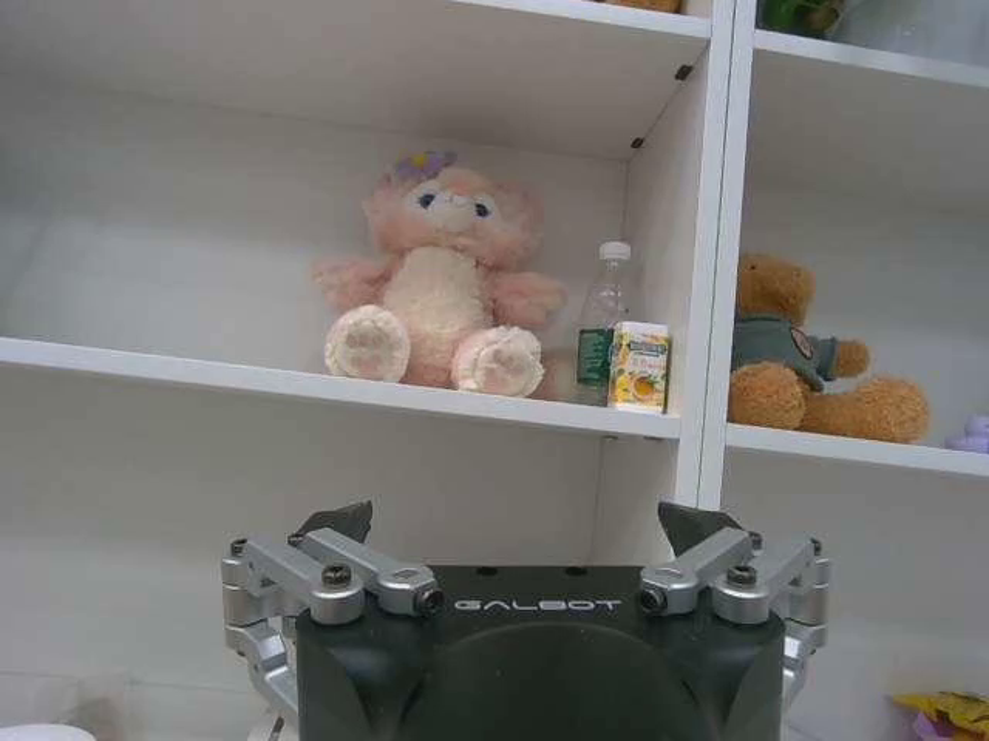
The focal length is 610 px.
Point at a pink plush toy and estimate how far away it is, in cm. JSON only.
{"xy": [441, 315], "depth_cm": 56.6}
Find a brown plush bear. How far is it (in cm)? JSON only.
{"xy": [767, 294], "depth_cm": 64.3}
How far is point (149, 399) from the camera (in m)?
0.681
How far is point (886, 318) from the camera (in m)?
0.762
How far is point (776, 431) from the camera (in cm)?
48.8
